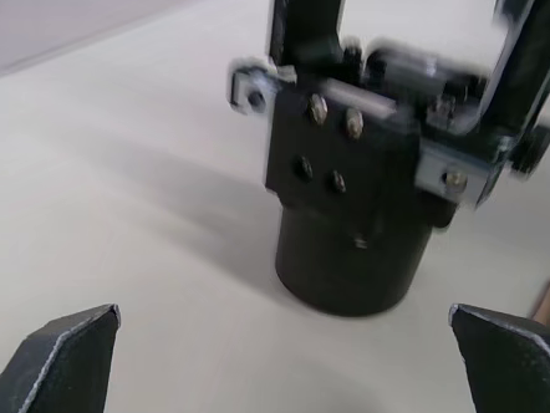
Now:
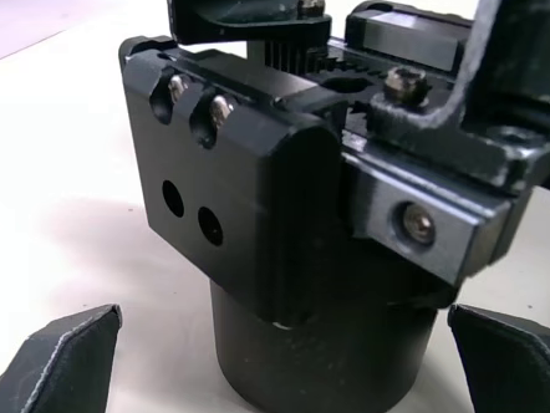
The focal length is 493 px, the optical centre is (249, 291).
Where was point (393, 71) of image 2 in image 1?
[441, 102]
